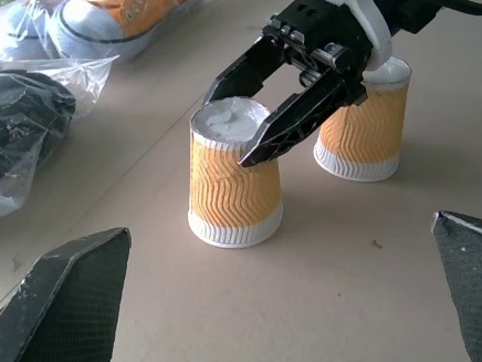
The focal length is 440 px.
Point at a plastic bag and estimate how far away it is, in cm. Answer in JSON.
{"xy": [101, 6], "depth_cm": 46.8}
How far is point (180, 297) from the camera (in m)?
0.272
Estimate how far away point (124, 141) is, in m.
0.395
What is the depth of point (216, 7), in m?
0.601
